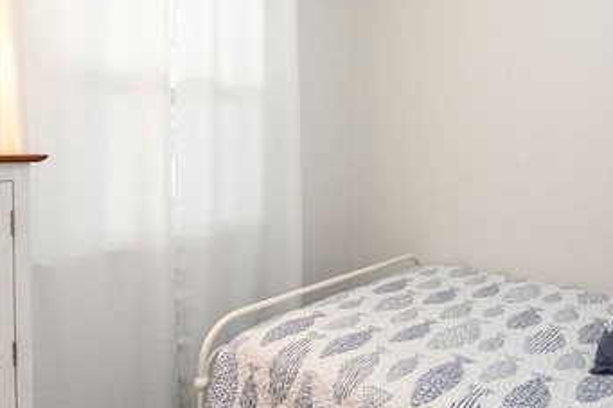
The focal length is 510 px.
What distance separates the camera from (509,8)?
2.37 meters

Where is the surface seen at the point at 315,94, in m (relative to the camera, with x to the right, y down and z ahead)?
(0.07, -0.63, 2.87)

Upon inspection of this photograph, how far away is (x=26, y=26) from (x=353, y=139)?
1776 mm

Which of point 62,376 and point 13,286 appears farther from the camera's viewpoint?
point 62,376

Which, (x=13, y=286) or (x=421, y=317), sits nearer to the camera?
(x=13, y=286)

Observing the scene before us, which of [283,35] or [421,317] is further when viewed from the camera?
[283,35]

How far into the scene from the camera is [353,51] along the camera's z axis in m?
3.04

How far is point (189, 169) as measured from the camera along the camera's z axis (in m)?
2.27

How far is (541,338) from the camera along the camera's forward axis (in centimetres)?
170

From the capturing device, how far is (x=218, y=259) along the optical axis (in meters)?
2.40

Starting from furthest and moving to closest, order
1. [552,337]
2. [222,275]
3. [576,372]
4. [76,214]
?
[222,275]
[76,214]
[552,337]
[576,372]

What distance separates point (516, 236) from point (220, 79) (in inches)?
64.1

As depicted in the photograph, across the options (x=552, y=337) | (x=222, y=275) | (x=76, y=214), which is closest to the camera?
(x=552, y=337)

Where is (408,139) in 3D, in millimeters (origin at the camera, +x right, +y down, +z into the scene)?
(606, -379, 2871)

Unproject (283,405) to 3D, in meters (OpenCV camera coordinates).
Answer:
(-0.05, 0.59, 1.59)

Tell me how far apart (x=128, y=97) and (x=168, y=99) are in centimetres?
14

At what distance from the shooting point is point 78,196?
79.2 inches

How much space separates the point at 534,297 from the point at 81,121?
1.93 meters

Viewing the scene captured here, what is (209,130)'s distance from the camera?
2.28m

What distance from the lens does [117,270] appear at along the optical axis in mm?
2150

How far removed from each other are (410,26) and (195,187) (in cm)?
151

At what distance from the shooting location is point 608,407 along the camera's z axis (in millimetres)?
1241

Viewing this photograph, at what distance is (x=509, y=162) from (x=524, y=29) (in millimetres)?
679
